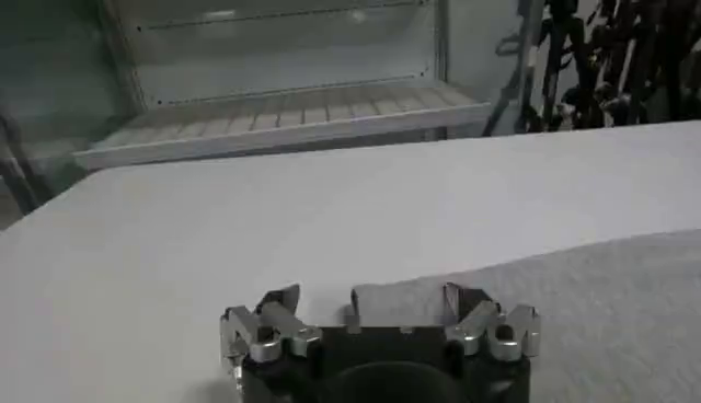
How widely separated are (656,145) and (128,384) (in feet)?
1.751

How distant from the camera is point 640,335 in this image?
0.618 ft

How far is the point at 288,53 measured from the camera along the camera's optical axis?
3.452ft

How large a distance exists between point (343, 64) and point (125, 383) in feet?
3.417

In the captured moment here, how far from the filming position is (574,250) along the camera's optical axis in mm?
249

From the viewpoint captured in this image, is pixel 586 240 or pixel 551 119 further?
pixel 551 119

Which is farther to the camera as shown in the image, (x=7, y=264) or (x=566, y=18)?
(x=566, y=18)

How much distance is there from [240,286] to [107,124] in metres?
0.893

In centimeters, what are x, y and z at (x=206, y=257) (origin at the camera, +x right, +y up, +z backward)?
(-11.2, -4.0, -27.8)

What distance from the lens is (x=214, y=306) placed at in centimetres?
23.3

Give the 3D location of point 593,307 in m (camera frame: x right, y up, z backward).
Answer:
(0.140, -0.058, -0.207)

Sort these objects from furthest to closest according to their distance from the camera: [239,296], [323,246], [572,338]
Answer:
[323,246], [239,296], [572,338]

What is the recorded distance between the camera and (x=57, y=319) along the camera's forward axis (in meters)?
0.230

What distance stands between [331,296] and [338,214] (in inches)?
4.08

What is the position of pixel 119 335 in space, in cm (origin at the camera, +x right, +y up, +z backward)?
(-13.9, -7.8, -21.5)

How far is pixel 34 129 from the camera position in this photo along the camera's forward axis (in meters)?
0.673

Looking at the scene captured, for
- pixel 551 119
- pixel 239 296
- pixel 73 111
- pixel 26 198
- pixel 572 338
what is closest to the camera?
pixel 572 338

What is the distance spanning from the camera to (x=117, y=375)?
0.191 meters

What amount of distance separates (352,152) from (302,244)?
0.198 metres

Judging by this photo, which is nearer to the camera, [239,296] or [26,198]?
[239,296]

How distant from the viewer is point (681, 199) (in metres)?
0.305

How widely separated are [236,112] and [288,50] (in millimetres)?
265

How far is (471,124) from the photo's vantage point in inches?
33.01
